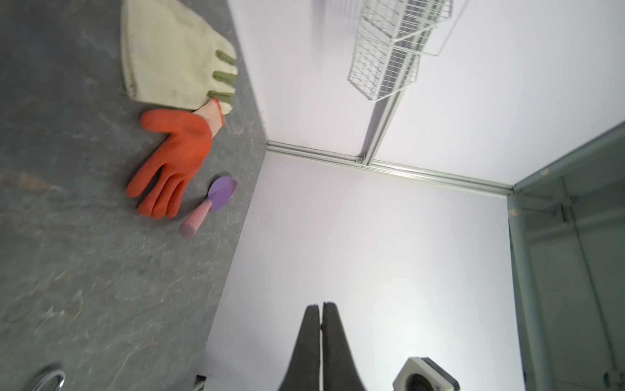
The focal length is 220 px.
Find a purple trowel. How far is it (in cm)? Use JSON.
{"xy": [222, 188], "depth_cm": 50.8}
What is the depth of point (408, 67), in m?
0.487
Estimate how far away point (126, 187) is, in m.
0.276
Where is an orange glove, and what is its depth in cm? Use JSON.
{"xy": [181, 153], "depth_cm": 33.5}
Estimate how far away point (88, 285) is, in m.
0.250
